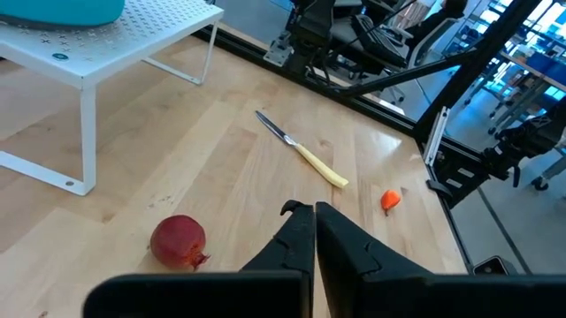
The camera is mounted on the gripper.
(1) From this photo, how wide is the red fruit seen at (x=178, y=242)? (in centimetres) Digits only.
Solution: 5.1
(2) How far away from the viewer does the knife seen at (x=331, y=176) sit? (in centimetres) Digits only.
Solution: 45.5
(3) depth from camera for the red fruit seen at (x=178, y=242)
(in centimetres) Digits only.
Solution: 24.2
